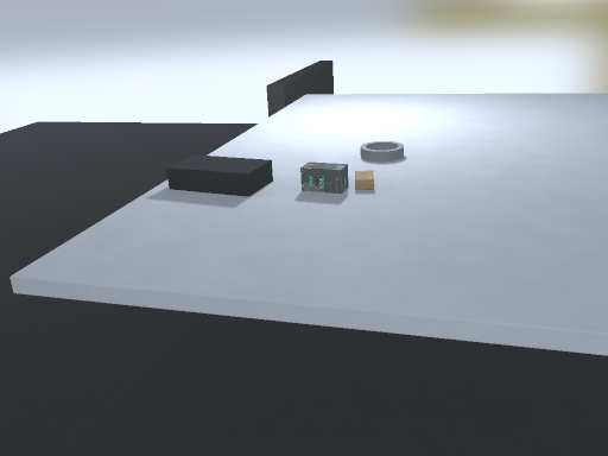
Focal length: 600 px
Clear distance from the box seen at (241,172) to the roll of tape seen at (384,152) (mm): 246
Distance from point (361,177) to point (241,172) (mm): 236
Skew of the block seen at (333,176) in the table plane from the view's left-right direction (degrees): 22
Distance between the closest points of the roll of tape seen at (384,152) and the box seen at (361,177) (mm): 141
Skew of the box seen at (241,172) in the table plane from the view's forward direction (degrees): 65
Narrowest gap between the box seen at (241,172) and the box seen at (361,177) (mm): 173
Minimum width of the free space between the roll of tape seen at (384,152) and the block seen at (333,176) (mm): 194
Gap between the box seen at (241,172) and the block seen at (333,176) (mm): 83
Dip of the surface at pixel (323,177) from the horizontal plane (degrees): 90
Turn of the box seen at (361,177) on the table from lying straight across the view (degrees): 84
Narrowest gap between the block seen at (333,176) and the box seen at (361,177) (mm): 13
